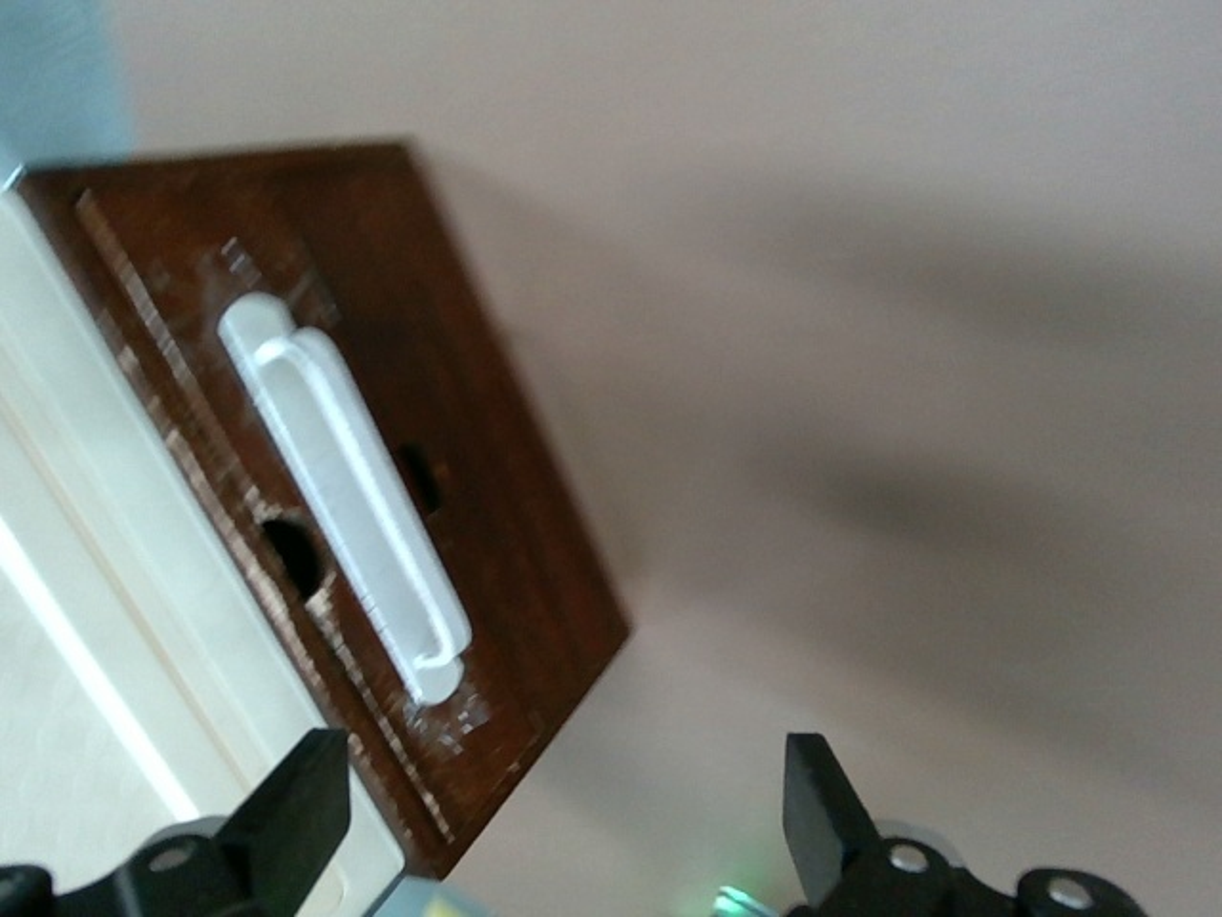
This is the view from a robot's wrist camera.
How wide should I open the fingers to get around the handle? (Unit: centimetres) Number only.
4.0
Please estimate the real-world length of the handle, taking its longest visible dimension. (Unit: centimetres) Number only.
21.4
